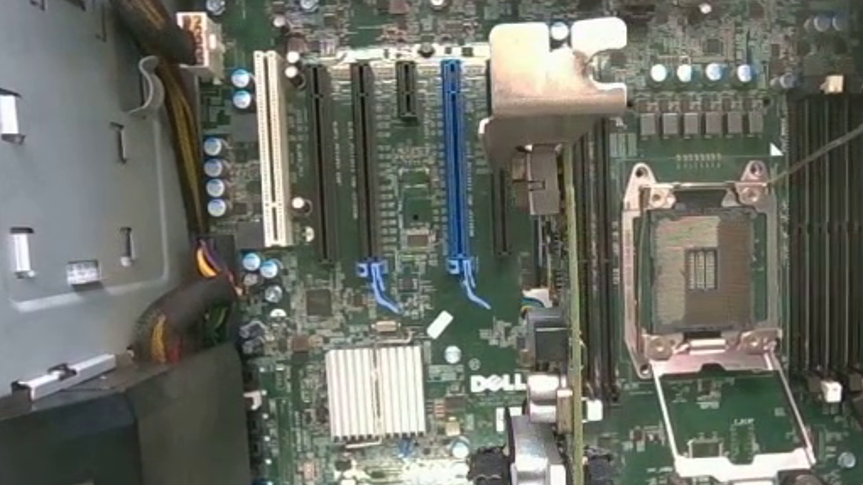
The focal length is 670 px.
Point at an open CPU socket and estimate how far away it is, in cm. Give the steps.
Pixel: (703, 269)
Edges: (625, 337), (777, 314)
Apparent span = √((777 - 625)² + (337 - 314)²) = 154 px
Actual span ≈ 7.6 cm
Depth = focal length × actual span / apparent span = 670 × 7.6 / 154 = 33.1 cm
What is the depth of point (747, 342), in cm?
32.0
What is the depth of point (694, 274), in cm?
31.9
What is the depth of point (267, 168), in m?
0.29
